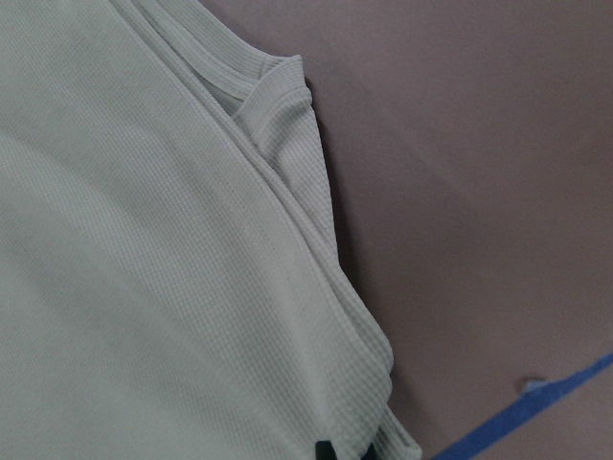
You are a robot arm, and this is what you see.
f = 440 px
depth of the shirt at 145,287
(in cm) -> Somewhere near 20.9 cm.
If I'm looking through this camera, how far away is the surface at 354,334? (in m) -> It's about 0.158 m away.
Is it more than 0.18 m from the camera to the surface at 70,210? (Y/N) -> Y.
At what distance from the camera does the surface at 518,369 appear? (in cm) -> I'd estimate 20.5 cm.
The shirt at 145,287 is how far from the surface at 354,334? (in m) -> Just about 0.107 m.
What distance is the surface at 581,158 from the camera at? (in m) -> Roughly 0.199 m.
